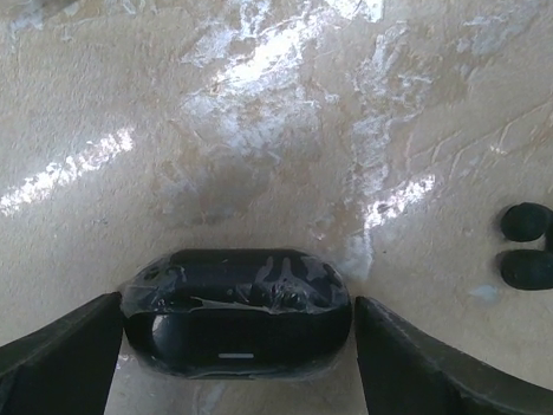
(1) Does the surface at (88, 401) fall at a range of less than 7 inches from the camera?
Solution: yes
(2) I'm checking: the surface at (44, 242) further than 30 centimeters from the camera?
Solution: no
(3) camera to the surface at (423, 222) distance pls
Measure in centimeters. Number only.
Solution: 14.8
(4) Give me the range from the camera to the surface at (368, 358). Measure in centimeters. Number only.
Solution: 12.6
